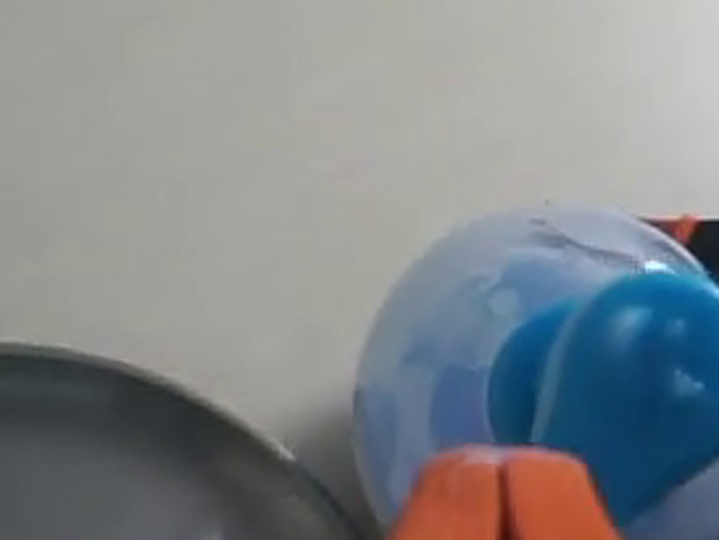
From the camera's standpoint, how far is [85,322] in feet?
1.385

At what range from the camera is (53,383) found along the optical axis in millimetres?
404

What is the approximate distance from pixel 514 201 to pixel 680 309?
0.990 feet

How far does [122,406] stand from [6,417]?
0.107ft

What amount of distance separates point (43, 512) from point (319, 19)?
0.666ft

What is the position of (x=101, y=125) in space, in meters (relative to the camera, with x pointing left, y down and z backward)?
(0.087, -0.049, -0.451)

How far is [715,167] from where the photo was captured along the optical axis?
0.501m

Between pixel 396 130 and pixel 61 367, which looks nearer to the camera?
pixel 61 367

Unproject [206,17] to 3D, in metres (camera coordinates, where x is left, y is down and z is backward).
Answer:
(0.055, -0.092, -0.477)

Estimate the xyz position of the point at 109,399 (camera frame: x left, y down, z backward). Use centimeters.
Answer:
(7.5, 3.9, -40.6)

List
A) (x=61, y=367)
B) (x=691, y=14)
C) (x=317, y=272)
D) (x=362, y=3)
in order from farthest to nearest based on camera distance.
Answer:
(x=691, y=14), (x=362, y=3), (x=317, y=272), (x=61, y=367)

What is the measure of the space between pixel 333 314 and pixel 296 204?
4.2 cm

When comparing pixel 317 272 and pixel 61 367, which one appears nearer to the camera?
pixel 61 367

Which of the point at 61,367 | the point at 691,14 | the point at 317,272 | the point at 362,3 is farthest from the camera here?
the point at 691,14

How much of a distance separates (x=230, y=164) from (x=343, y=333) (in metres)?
0.072

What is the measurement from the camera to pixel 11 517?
393 mm

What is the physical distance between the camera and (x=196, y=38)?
0.473m

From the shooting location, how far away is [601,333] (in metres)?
0.175

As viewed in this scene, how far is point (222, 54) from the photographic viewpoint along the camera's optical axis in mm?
472

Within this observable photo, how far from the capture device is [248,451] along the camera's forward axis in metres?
0.406

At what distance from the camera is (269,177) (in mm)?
456

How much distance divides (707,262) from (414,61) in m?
0.218

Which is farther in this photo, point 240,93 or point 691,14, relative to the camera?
point 691,14
